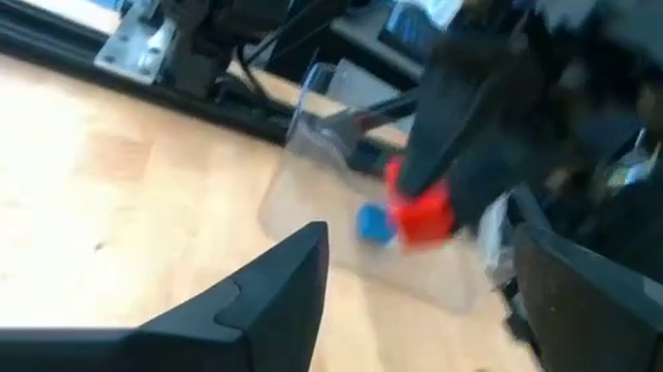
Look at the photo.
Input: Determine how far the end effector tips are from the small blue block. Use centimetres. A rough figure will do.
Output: 33 centimetres
